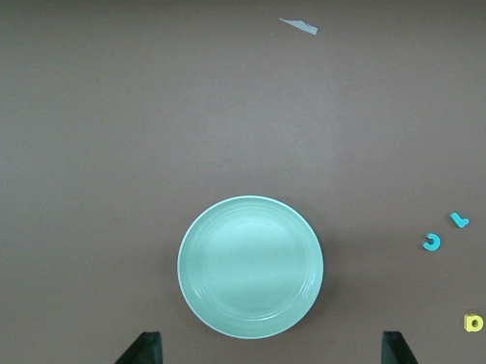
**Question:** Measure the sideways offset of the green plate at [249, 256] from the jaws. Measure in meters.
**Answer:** Left by 0.057 m

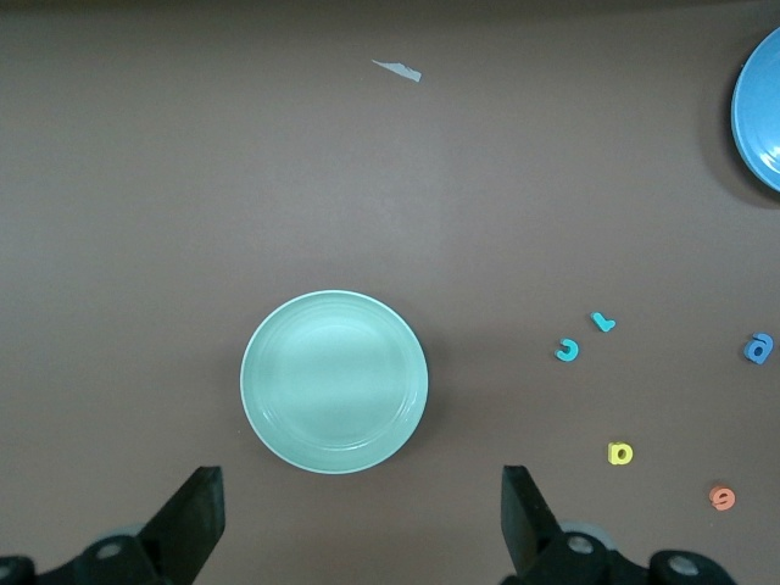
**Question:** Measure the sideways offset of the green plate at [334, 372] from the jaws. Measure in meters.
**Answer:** Left by 0.056 m

